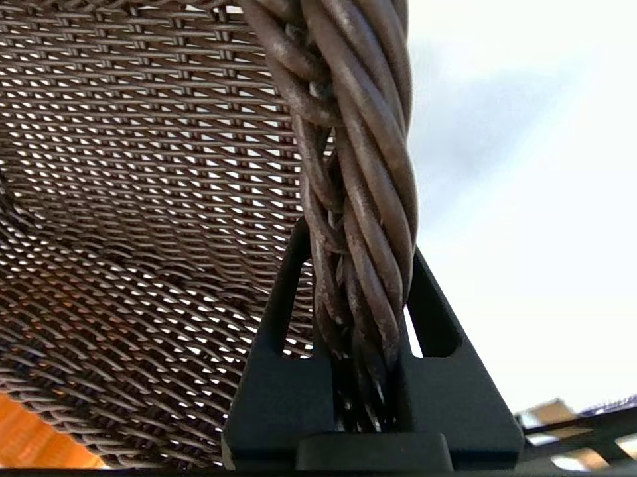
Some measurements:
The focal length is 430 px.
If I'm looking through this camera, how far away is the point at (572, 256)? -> Seen from the camera, the point at (572, 256) lies at a depth of 27.7 cm.
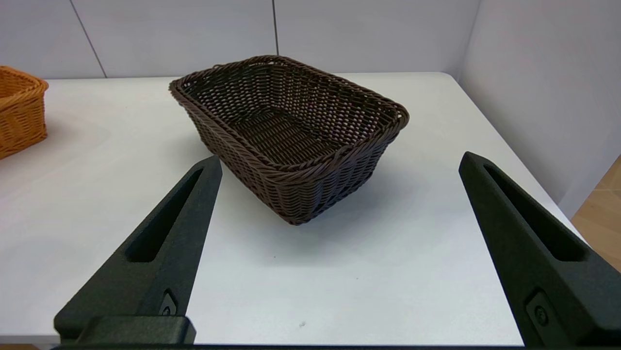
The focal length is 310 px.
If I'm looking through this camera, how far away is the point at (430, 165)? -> Seen from the camera, the point at (430, 165) lies at a depth of 43.3 cm.
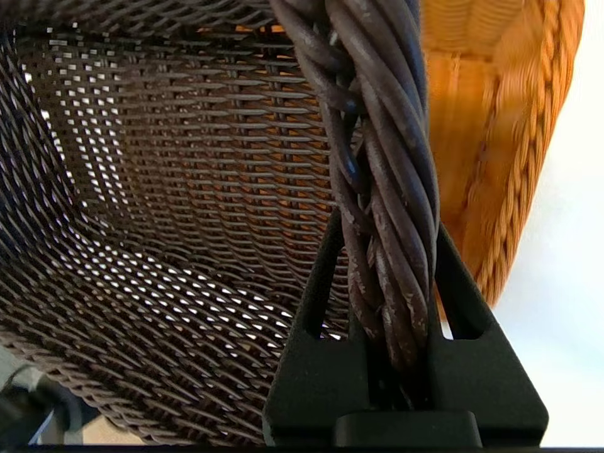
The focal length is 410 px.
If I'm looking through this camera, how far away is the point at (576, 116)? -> Seen from the camera, the point at (576, 116) lies at a depth of 27.4 cm.
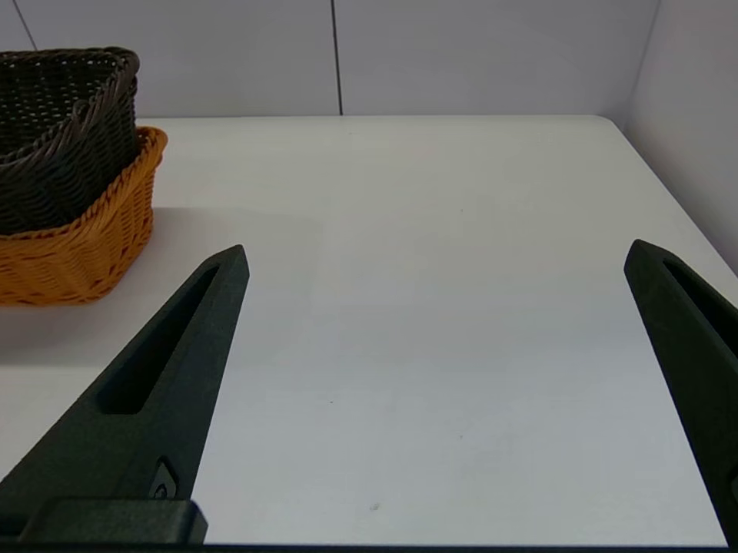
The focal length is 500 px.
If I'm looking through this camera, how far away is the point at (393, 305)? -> Seen from the camera, the point at (393, 305) lies at a depth of 39.6 cm.
